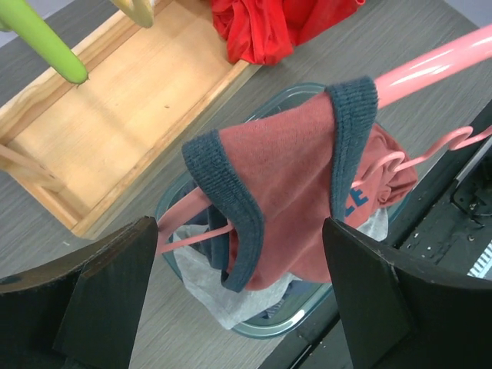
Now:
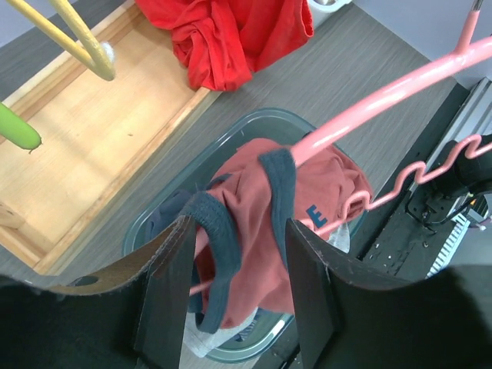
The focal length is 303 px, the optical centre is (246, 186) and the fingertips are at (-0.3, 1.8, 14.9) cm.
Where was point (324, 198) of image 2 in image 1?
[367, 176]
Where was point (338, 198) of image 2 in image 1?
[381, 178]
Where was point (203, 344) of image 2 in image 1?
[230, 316]
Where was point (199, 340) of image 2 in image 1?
[227, 313]
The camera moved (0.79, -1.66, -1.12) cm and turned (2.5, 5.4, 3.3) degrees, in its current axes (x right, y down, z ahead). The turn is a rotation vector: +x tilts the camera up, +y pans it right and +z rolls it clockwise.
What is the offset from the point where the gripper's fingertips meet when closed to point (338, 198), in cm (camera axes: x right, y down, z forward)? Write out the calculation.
Same point in image 1: (381, 178)
Lens distortion: small, but there's too little parallax to triangulate reliably
Depth ~ 38.7 cm
Right of the camera = (x - centre x) * depth / focal length = (338 - 246) * 38.7 / 303 = 11.8 cm
Down from the camera = (y - centre y) * depth / focal length = (198 - 186) * 38.7 / 303 = 1.5 cm
Offset = (right, down, depth) - fingertips = (11.8, 1.5, 38.7) - (-0.3, 1.8, 14.9) = (12.1, -0.3, 23.8) cm
If I closed now, would that point be between the fingertips? no
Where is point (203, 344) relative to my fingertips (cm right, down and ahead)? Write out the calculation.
Same point in image 1: (230, 316)
Lens distortion: small
Corrected for the turn = (230, 316) rotated by (-2.5, -5.4, -3.3) degrees = (209, 335)
Shift in y = 335 - 344 = -9 px, too small to triangulate
Depth ~ 33.9 cm
Right of the camera ~ -4.9 cm
Down from the camera ~ 17.9 cm
Offset = (right, down, depth) - fingertips = (-4.9, 17.9, 33.9) - (-0.3, 1.8, 14.9) = (-4.6, 16.1, 19.0) cm
If I closed now, would that point be between the fingertips? no
